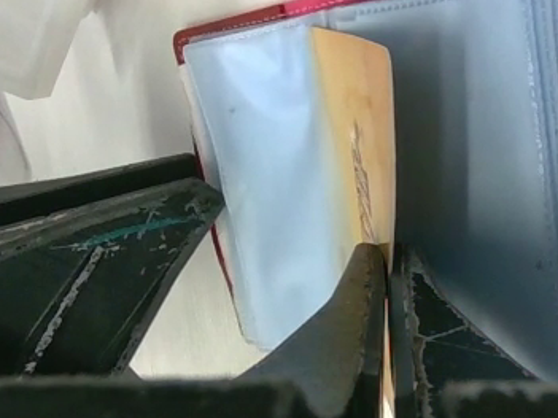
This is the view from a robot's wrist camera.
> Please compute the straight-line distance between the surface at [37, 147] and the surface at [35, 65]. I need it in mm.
Approximately 161 millimeters.
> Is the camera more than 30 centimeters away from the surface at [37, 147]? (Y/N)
Y.
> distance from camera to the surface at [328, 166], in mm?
Approximately 168 millimeters.
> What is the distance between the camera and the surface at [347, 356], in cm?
Approximately 8.6 centimeters.
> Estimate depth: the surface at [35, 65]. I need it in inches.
Approximately 9.7 inches.
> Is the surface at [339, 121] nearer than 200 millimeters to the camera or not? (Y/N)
Y.
